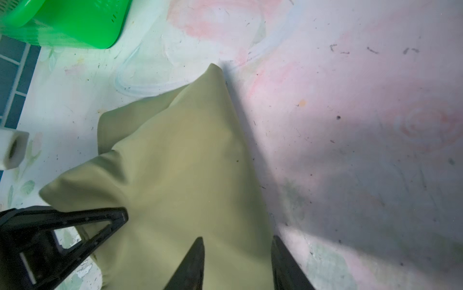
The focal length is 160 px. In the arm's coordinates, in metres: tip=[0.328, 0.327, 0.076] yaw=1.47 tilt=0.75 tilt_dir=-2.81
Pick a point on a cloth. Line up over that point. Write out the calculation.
Cloth: pixel (172, 168)
Where the gripper would land: (257, 222)
Error right in the picture ≈ -0.086 m
Error up in the picture ≈ 0.047 m
Picture right, in the arm's axes = (cos(yaw), sin(yaw)) = (cos(1.47), sin(1.47)) = (0.101, 0.995)
Picture up, in the arm's axes = (-sin(yaw), cos(yaw)) = (-0.995, 0.101)
Move = error right × picture right + error up × picture up = -0.086 × (0.101, 0.995) + 0.047 × (-0.995, 0.101) = (-0.055, -0.081) m
Target = tip + move = (0.328, 0.327) + (-0.055, -0.081) = (0.273, 0.246) m
Distance to move = √((-0.055)² + (-0.081)²) = 0.098 m
Lined up already (within 0.02 m)? 0.098 ≥ 0.02, so no
